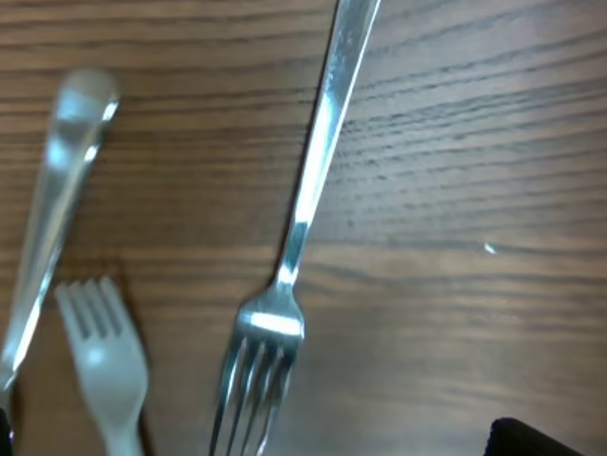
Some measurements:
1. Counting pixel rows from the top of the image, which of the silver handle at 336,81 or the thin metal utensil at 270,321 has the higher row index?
The thin metal utensil
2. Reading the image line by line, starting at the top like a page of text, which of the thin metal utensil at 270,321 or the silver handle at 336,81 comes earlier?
The silver handle
